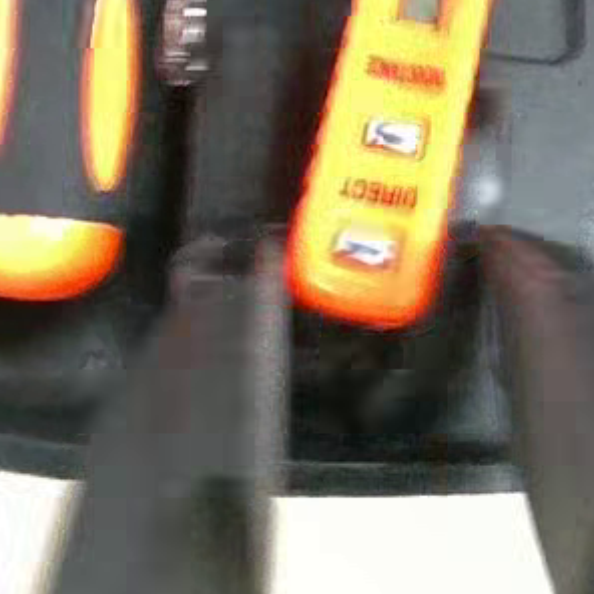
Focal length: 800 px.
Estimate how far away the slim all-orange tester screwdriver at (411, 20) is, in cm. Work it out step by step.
True size ≈ 1.6 cm
Edge pixels: (353, 8), (486, 36)
Size in the image = √((486 − 353)² + (36 − 8)²) = 136 px
Depth = focal length × true size ÷ size in the image = 800 × 1.6 ÷ 136 = 9.4 cm
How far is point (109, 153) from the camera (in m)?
0.10
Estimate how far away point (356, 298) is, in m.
0.08
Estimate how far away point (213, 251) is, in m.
0.09
